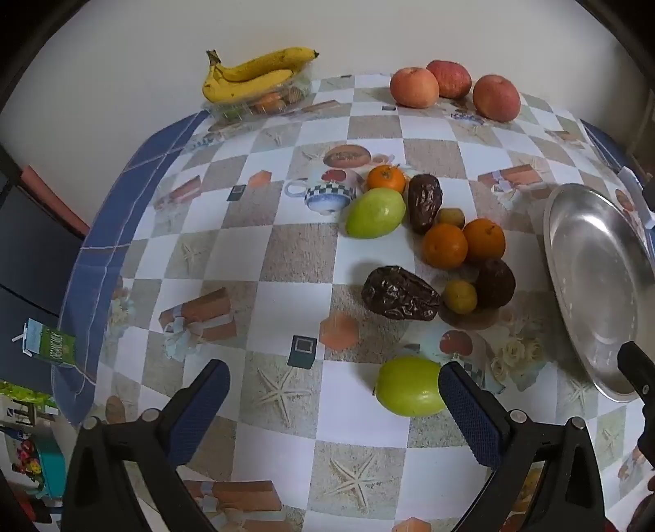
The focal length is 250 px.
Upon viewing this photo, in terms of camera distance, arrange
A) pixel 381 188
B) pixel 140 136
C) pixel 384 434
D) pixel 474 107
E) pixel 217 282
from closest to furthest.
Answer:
1. pixel 384 434
2. pixel 381 188
3. pixel 217 282
4. pixel 474 107
5. pixel 140 136

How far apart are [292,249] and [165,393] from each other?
7.49 inches

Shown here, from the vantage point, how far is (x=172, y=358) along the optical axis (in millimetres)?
203

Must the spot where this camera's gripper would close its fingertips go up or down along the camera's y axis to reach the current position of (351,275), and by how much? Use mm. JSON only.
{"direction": "up", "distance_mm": 45}

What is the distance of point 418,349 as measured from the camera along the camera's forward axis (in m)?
0.170

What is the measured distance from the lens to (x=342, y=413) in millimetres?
163

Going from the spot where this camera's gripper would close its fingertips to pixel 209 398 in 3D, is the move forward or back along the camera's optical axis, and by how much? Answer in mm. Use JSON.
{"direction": "back", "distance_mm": 48}

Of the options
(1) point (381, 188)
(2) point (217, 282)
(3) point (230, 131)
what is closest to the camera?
(1) point (381, 188)

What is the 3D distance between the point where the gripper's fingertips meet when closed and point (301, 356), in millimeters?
60

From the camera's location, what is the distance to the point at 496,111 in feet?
0.756

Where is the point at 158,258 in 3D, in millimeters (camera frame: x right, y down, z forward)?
(-215, -37, 257)

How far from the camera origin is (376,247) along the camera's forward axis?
0.208 m

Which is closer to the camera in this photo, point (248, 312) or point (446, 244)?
point (446, 244)

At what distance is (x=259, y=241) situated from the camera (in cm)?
23.4

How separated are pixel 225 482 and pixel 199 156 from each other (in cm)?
43.3

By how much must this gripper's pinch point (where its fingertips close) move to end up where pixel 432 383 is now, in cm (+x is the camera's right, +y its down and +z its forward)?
(5.9, 2.1, 0.0)

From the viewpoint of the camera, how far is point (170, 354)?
20.4 cm

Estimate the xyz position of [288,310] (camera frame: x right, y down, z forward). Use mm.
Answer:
(-35, 18, 200)

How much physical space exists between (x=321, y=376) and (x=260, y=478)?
0.333 ft

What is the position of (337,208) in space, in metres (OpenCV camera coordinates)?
(0.005, -0.075, 0.232)

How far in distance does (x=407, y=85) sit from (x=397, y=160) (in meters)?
0.136

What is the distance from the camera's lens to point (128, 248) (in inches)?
11.12

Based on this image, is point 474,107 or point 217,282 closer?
point 217,282

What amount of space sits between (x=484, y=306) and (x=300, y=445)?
171mm

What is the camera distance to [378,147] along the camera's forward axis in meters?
0.251

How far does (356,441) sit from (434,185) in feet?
0.692
